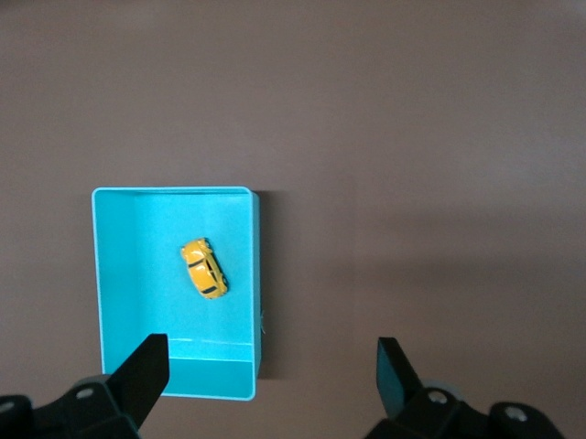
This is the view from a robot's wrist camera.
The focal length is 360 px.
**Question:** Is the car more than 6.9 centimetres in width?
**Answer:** No

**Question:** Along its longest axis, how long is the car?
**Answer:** 10.3 centimetres

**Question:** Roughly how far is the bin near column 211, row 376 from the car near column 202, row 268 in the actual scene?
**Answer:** 18.0 centimetres

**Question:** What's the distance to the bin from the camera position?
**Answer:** 58.6 centimetres

